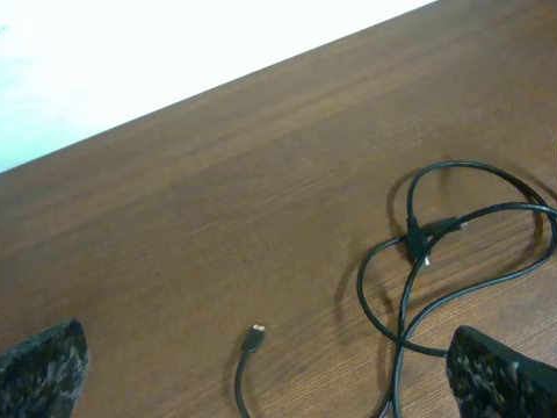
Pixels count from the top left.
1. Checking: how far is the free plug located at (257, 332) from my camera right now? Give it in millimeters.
366
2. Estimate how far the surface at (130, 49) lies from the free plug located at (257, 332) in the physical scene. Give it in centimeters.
39.0
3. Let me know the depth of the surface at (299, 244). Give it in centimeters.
41.6
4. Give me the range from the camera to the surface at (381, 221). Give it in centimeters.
42.1
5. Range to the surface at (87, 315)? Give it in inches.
15.6
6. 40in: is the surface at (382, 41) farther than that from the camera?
nope
